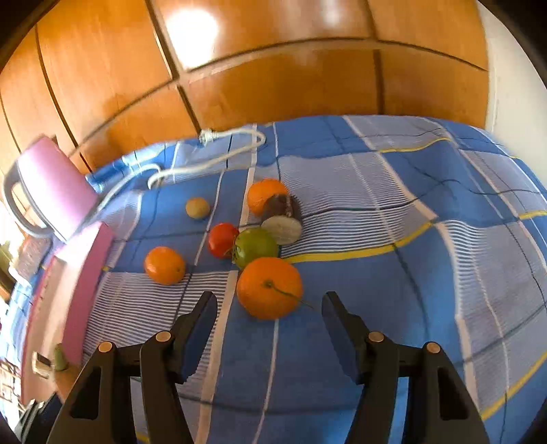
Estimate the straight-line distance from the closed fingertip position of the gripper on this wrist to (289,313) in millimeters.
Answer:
19

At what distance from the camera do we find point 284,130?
325 mm

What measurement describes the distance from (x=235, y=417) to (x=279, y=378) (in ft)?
0.123

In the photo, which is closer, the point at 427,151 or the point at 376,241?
the point at 376,241

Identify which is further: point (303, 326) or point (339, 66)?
point (339, 66)

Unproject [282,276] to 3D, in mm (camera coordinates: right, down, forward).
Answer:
(8, 22, 120)

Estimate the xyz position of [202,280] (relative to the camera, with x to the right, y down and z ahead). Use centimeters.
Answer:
(-5.6, 3.6, 16.9)

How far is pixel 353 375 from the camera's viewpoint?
0.062 metres

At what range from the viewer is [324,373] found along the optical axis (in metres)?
0.099

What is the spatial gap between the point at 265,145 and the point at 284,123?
90mm

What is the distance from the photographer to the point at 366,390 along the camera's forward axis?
0.154 ft

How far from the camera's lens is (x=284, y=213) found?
0.513ft

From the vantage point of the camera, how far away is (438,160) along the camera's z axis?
18.5 centimetres

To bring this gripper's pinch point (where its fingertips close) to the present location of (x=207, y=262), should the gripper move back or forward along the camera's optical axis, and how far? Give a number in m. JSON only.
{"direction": "forward", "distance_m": 0.052}

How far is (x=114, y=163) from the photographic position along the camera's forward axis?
1.326 feet

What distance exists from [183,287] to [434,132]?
41.9cm

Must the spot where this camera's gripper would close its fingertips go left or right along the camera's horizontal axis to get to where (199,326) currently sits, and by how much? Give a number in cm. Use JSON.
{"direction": "left", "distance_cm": 3.2}

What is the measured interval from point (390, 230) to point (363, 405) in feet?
0.488

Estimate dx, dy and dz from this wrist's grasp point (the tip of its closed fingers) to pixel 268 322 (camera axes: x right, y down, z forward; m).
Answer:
(-0.001, 0.019, 0.003)

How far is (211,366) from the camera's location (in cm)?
11.6

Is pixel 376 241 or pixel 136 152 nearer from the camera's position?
pixel 376 241

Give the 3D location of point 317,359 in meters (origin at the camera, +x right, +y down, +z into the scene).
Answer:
(0.028, 0.071, 0.107)

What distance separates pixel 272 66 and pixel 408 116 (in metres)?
0.283

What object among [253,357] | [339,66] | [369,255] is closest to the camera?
[253,357]

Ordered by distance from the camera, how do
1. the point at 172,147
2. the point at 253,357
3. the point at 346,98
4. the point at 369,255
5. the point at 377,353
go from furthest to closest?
the point at 172,147 > the point at 346,98 > the point at 369,255 > the point at 253,357 > the point at 377,353

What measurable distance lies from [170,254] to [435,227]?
22.2 cm

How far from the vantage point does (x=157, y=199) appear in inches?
10.37
